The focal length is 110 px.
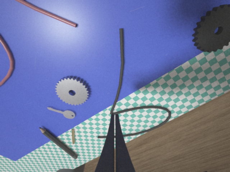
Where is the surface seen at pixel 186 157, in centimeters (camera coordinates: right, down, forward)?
(134.7, 134.7, 207.1)

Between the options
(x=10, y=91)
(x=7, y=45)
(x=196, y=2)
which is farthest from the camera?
(x=10, y=91)

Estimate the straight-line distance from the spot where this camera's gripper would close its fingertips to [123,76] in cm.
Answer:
7.5

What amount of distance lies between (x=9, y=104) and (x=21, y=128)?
70 millimetres

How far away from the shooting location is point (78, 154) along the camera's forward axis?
307 millimetres

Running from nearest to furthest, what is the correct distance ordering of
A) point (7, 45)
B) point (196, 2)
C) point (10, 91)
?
point (196, 2), point (7, 45), point (10, 91)

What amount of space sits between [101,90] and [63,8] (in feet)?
0.41

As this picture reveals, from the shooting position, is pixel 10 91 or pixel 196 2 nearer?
pixel 196 2

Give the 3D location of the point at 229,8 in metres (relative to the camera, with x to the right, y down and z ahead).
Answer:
(0.129, -0.088, 0.123)

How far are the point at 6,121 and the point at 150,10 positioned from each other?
1.137 feet

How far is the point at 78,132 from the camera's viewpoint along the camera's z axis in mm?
257

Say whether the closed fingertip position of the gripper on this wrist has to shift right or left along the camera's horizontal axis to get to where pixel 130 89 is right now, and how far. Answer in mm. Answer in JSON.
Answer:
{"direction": "right", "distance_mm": 27}

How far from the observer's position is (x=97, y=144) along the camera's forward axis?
0.28 m

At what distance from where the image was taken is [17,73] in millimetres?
180

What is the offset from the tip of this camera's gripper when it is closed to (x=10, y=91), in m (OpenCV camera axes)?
(-0.191, -0.028, 0.071)

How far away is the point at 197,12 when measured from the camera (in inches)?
5.19

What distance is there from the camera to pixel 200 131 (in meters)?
1.69

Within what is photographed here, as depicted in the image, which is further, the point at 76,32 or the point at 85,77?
the point at 85,77

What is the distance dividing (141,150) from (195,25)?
2277 millimetres

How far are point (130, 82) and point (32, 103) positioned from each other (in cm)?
19.3

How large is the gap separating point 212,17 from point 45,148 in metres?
0.42

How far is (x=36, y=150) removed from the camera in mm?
300

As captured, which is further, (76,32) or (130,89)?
(130,89)

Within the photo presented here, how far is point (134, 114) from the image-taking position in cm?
22.3

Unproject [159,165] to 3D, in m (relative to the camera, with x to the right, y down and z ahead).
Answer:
(0.907, 1.639, 2.258)

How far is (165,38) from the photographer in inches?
5.82
